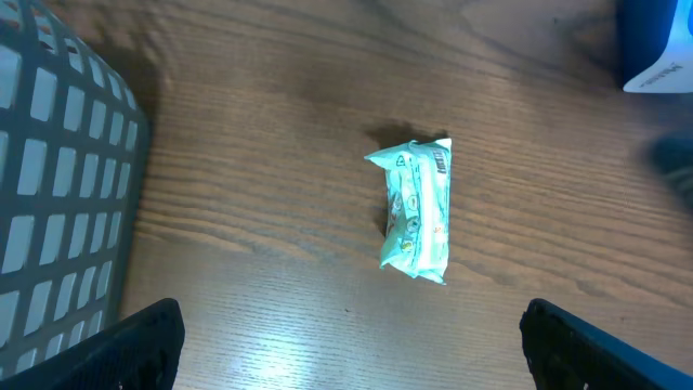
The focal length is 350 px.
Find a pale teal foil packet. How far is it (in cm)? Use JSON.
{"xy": [415, 161], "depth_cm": 28.3}
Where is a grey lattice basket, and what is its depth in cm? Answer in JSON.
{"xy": [73, 124], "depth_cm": 18.8}
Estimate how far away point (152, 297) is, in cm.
30.6
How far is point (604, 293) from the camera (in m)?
0.33
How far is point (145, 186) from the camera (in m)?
0.31
